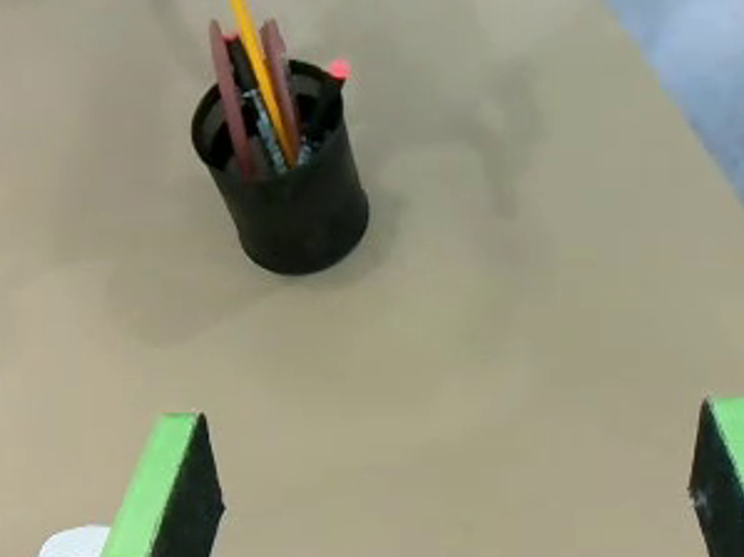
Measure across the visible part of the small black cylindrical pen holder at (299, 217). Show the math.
Actual size ≈ 7.2 cm
Edge pixels: (223, 193), (351, 150)
Apparent size = √((351 - 223)² + (193 - 150)²) = 135 px
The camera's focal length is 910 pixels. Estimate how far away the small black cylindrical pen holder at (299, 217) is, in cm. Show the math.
Depth = focal length · actual size / apparent size = 910 · 7.2 / 135 = 48.5 cm
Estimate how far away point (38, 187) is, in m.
0.582
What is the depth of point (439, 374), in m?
0.485
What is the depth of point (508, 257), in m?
0.525
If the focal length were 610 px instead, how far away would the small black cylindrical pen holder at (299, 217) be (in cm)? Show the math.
Depth = focal length · actual size / apparent size = 610 · 7.2 / 135 = 32.5 cm
